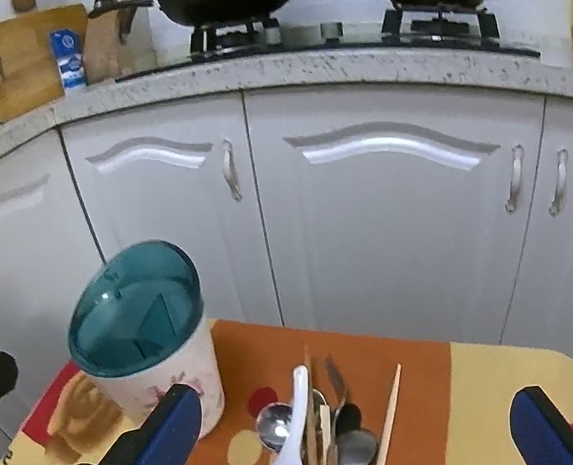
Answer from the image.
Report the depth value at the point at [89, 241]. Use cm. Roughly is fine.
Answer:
88
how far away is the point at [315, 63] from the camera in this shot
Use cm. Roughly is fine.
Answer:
52
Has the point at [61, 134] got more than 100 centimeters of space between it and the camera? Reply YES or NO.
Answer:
NO
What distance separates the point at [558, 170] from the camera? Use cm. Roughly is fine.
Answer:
49
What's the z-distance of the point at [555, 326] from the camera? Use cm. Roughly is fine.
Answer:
62
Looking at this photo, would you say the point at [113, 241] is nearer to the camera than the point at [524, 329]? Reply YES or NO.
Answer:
NO
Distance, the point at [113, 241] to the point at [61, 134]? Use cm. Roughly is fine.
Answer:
28
